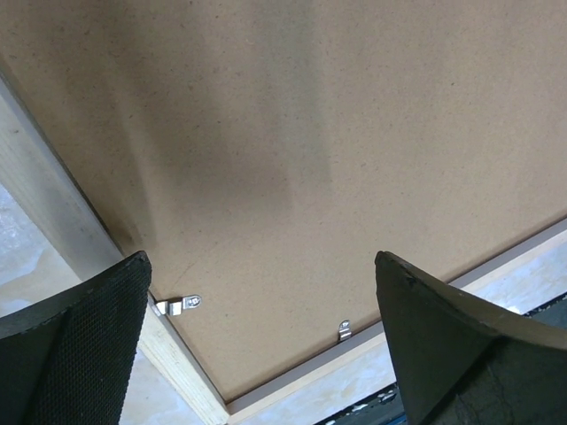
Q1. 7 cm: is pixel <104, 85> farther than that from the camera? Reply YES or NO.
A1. YES

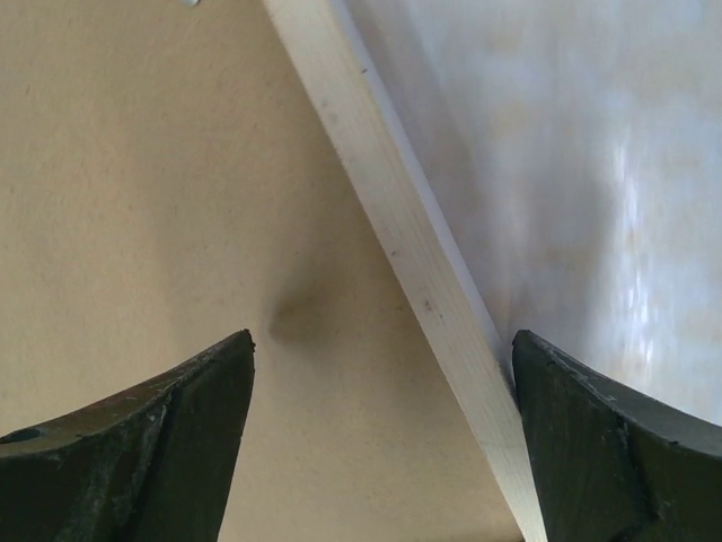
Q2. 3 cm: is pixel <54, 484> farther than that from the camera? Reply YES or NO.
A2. YES

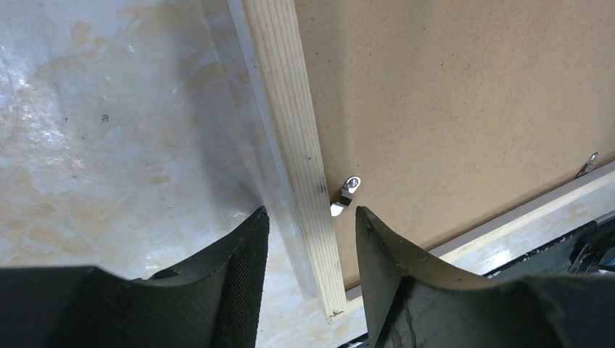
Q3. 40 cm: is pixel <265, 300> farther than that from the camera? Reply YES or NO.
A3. NO

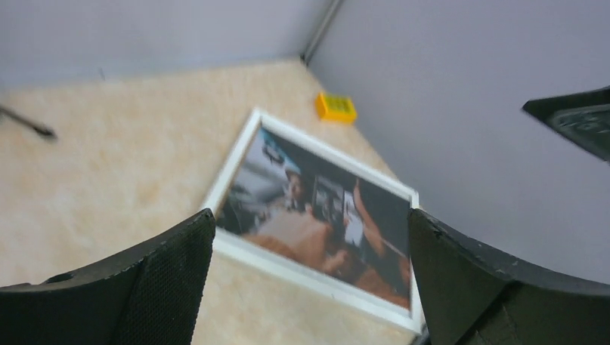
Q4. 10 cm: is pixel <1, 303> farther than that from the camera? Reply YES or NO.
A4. NO

